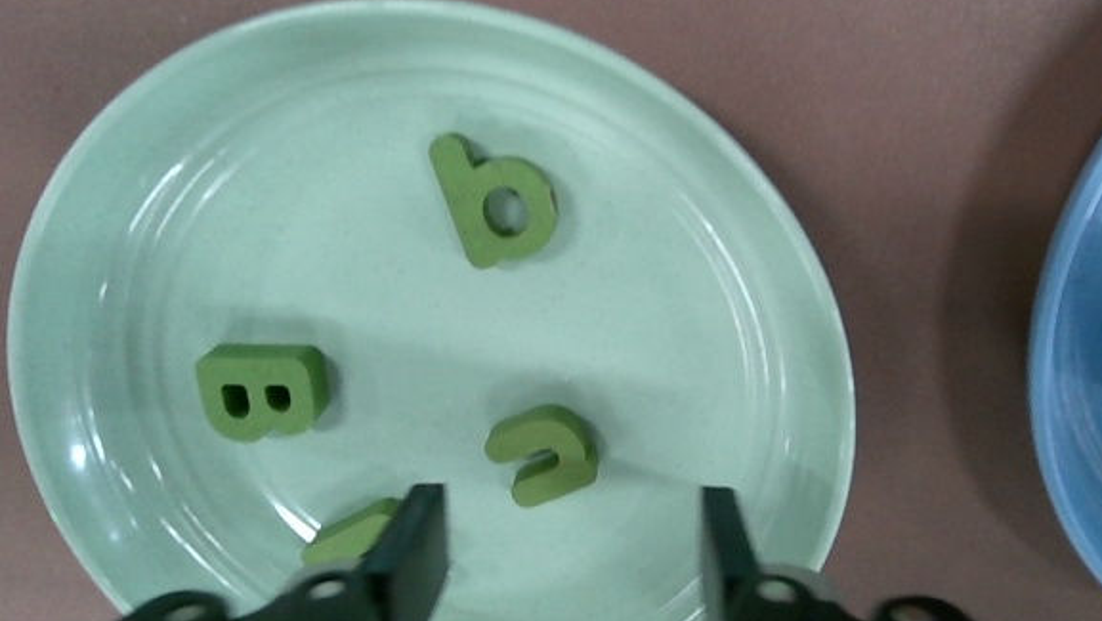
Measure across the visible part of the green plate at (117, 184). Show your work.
Actual size ≈ 19.1 cm
Edge pixels: (43, 195), (837, 526)
Apparent size = sqrt((837 - 43)^2 + (526 - 195)^2) = 860 px
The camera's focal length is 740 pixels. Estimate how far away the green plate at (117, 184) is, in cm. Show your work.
Depth = focal length * actual size / apparent size = 740 * 19.1 / 860 = 16.4 cm
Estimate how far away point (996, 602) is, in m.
0.209
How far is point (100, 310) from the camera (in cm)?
17.9
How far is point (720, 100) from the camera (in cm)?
17.3
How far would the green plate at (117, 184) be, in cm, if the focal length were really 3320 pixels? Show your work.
Depth = focal length * actual size / apparent size = 3320 * 19.1 / 860 = 73.7 cm
